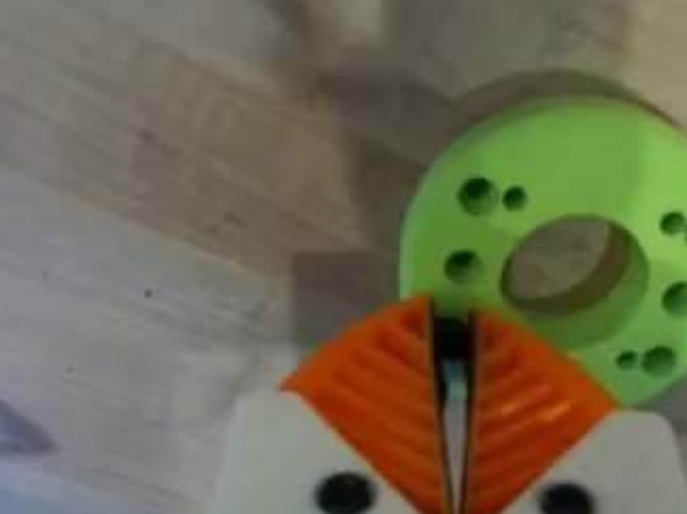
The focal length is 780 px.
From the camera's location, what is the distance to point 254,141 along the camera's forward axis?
0.20 metres

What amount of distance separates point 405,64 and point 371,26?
12mm

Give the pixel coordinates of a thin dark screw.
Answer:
(451, 349)

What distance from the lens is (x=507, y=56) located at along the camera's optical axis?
0.628 feet

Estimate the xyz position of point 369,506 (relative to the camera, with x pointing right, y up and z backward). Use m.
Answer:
(0.005, -0.046, -0.140)

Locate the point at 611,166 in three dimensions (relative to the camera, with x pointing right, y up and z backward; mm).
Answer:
(64, 22, -180)

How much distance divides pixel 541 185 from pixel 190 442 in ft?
0.43

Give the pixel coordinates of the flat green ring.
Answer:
[486, 253]

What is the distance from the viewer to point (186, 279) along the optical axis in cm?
21.9

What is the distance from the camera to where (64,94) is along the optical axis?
7.96 inches

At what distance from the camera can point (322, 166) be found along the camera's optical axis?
205mm

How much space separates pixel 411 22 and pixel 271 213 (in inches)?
2.40

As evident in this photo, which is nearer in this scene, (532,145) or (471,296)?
(532,145)

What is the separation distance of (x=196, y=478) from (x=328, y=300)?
7.4 cm

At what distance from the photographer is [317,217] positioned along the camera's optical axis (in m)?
0.21

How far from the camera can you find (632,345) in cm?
19.9

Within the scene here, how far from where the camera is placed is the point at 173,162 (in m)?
0.21

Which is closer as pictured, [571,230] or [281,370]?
[571,230]
